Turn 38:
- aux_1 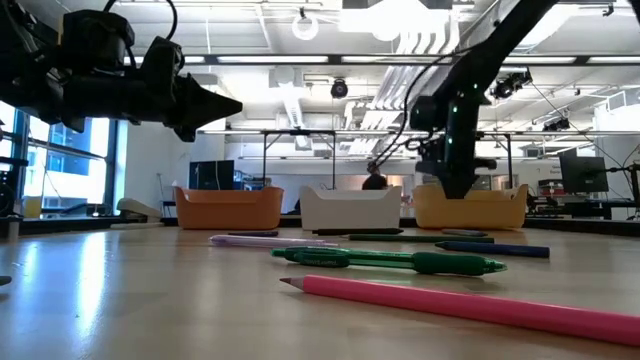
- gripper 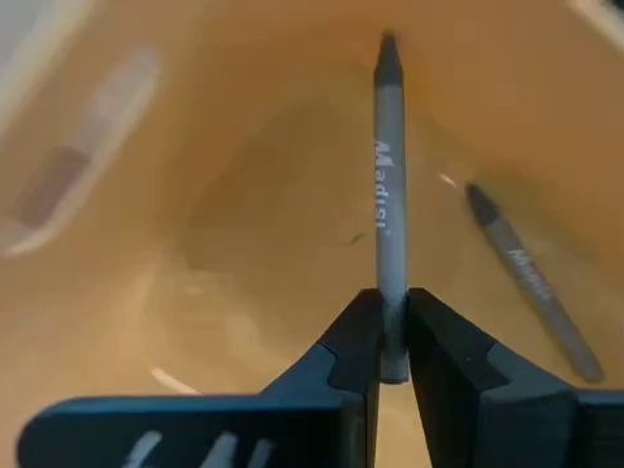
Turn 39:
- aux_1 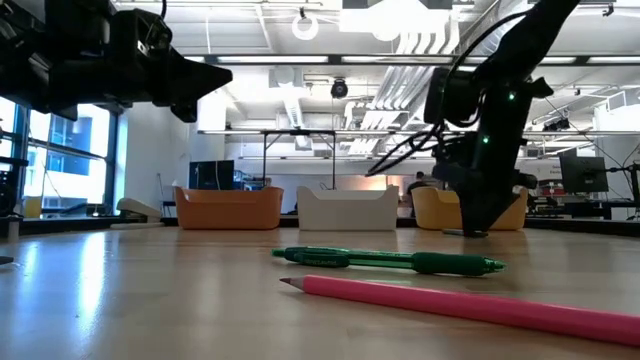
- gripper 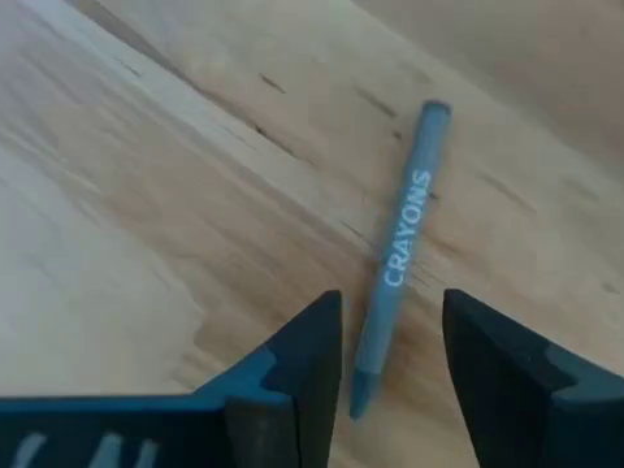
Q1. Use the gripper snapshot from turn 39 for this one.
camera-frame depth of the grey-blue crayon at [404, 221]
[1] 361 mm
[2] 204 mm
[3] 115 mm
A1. 3

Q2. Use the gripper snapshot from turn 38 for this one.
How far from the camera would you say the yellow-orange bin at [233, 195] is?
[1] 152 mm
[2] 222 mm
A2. 1

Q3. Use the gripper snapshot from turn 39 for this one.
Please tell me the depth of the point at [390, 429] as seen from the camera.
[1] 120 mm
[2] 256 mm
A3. 1

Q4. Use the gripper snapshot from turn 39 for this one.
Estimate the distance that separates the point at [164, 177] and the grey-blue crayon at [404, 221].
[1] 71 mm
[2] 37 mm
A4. 1

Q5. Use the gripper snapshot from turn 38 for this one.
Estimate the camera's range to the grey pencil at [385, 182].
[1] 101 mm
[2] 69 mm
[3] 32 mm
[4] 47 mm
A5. 1

